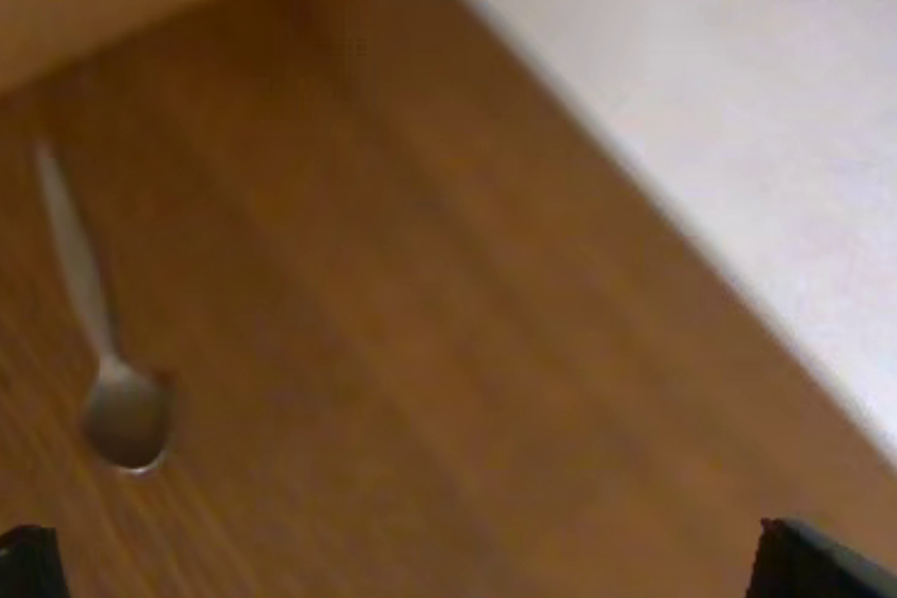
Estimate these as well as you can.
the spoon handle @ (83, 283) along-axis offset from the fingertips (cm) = 17.7
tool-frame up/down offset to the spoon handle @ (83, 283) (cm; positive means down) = 4.8
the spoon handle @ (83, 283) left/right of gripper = left
